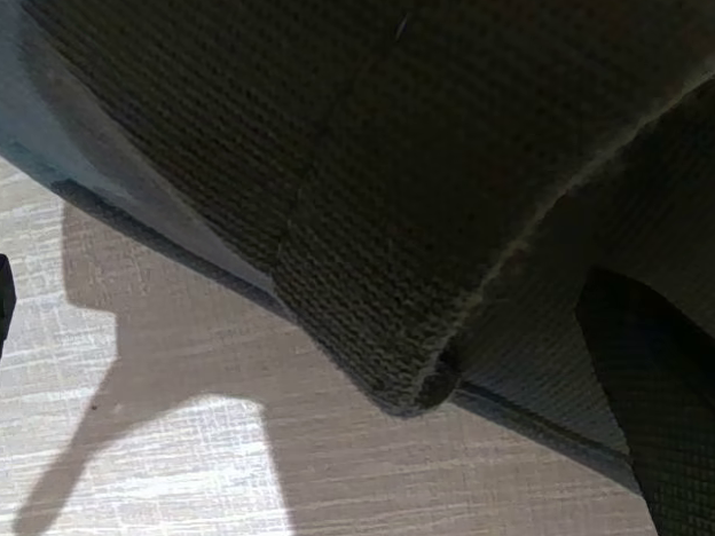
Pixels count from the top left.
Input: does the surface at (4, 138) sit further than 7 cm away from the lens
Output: Yes
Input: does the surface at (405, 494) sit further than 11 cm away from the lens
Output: Yes
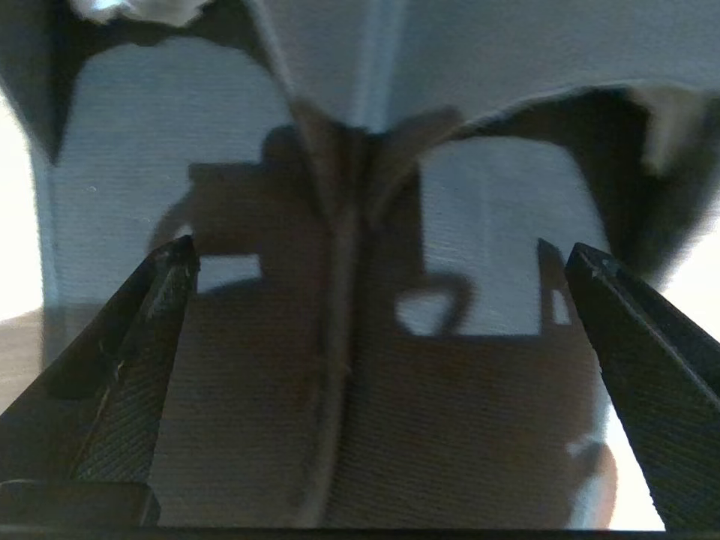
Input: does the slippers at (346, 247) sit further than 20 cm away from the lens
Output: No
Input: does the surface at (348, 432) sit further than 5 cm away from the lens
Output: Yes
